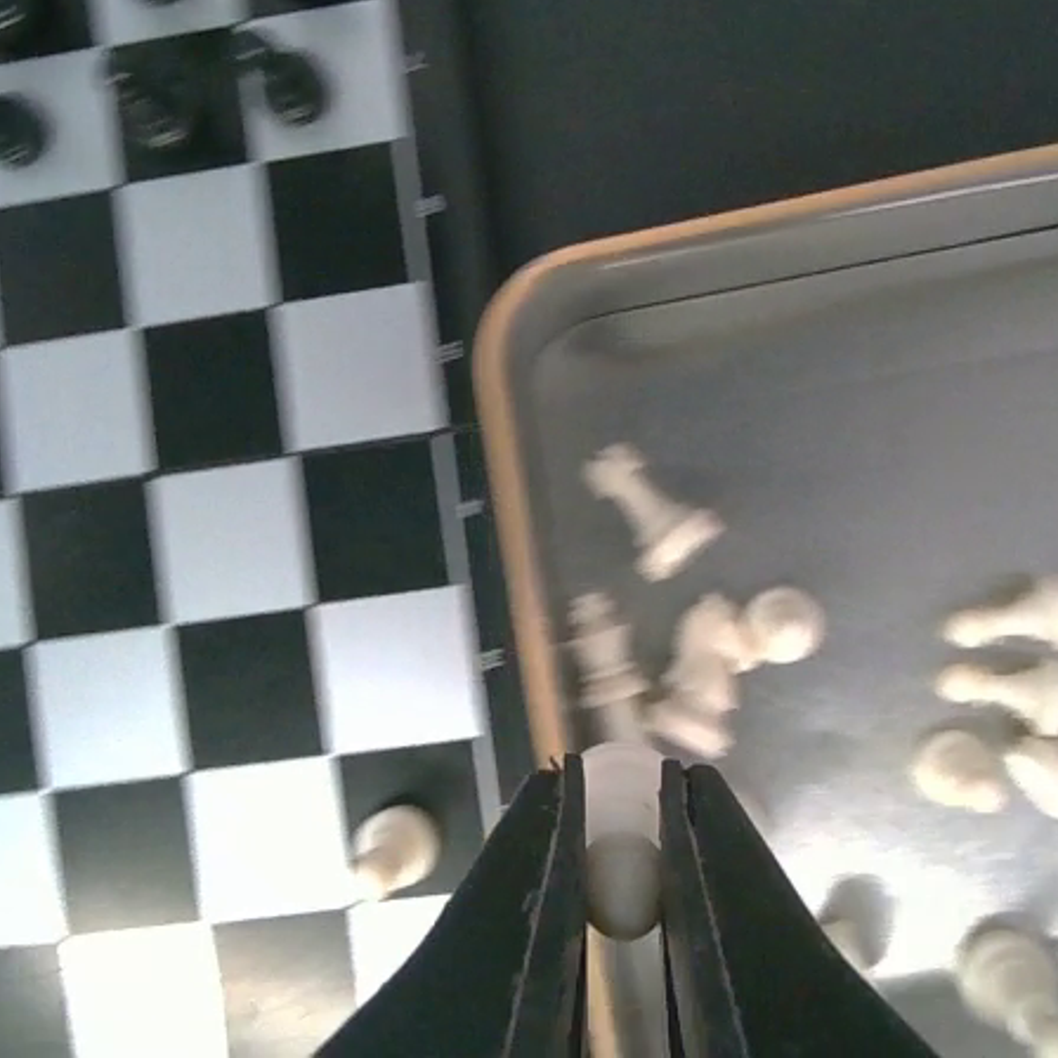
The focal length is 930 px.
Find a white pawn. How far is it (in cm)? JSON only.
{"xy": [669, 532], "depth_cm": 18.6}
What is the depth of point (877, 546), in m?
0.199
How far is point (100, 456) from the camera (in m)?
0.197
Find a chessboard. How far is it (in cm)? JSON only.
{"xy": [161, 608], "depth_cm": 19.5}
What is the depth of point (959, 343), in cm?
19.9
